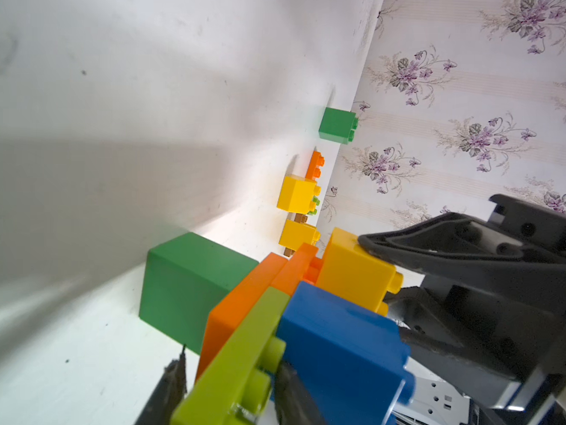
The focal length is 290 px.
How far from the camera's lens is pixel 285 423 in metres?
0.079

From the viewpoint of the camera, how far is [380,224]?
0.854 meters

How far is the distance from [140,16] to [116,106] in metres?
0.024

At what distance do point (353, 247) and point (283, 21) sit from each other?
0.127 meters

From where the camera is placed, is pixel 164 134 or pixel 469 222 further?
pixel 469 222

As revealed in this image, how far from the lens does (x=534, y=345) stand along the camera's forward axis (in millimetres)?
168

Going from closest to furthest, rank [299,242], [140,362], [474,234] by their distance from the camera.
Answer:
[140,362], [474,234], [299,242]

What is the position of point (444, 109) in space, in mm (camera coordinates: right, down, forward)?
(371, -231, 767)

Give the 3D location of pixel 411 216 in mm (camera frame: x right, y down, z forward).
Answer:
(324, 10, 833)

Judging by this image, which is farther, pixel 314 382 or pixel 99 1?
pixel 314 382

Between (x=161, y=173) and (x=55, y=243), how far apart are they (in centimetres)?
4.4

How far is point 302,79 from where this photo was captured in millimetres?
247

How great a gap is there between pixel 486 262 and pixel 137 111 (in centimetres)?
17.8

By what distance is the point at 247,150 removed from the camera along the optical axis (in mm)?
175

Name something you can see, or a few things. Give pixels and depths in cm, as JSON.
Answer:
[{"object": "dark green brick", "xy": [185, 288], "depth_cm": 10.9}, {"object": "lime green flat plate", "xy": [225, 403], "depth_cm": 6.0}]

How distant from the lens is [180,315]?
11.2cm

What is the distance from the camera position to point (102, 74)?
6.6 centimetres

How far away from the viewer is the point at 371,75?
784mm
